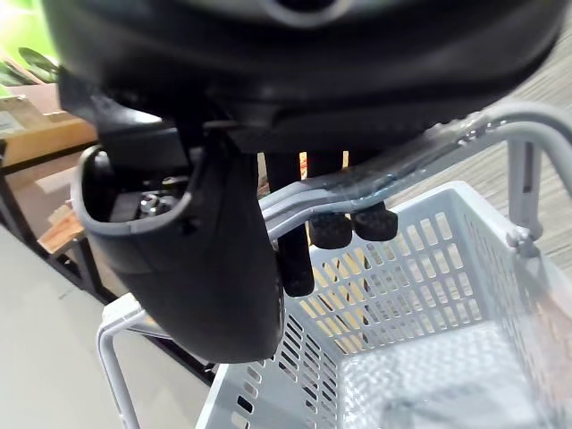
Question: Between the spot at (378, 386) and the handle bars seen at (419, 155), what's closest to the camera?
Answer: I'd say the handle bars seen at (419, 155).

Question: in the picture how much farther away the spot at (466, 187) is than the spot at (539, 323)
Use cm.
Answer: Approximately 8.4 centimetres.

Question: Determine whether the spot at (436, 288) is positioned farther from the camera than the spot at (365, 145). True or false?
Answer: True.

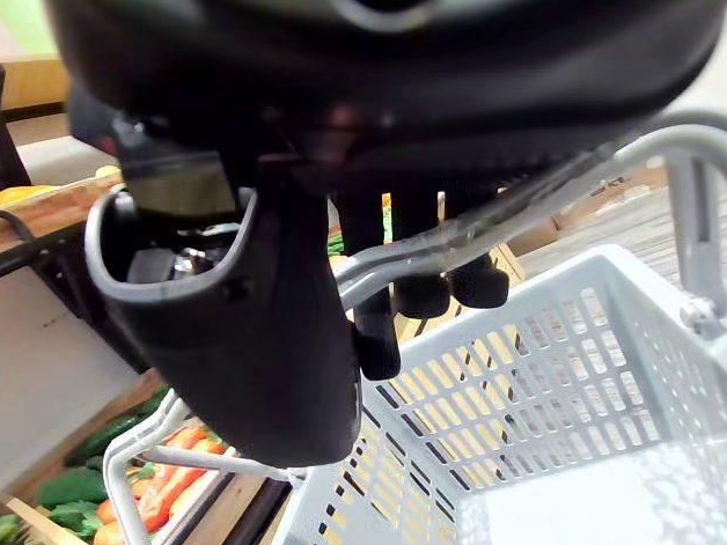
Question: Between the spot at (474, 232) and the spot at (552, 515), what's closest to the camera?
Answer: I'd say the spot at (474, 232).

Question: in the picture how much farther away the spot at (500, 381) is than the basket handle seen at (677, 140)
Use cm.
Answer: Approximately 22.7 centimetres.

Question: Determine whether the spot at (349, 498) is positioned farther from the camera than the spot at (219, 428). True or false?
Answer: True.

